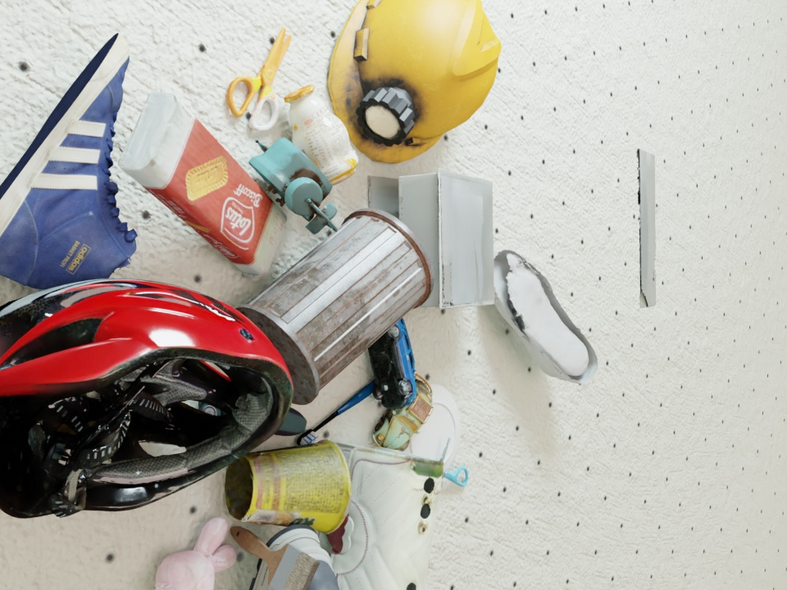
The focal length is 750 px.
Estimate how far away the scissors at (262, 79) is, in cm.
81.9
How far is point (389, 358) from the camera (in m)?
0.887
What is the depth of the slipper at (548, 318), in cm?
110.0
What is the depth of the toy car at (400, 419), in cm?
94.0
